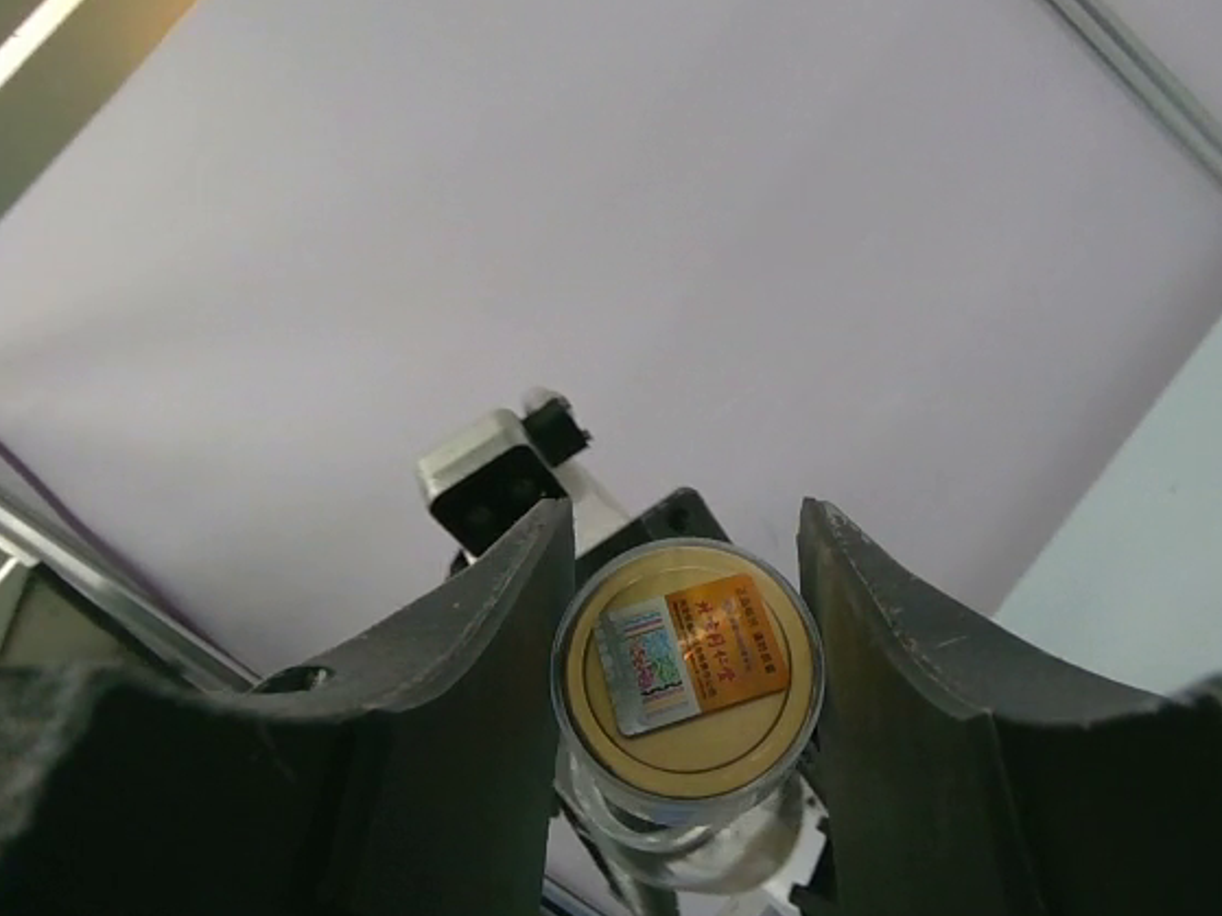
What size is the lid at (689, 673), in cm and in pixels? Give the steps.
True size ≈ 3.5 cm
Edges: (689, 541), (689, 799)
Size in pixels = 799 - 541 = 258 px
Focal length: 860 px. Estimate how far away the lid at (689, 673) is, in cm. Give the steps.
Depth = focal length * true size / size in pixels = 860 * 3.5 / 258 = 11.7 cm
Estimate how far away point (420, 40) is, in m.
0.79
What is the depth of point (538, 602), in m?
0.11
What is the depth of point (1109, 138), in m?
0.91
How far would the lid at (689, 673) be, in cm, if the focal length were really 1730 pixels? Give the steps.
Depth = focal length * true size / size in pixels = 1730 * 3.5 / 258 = 23.5 cm
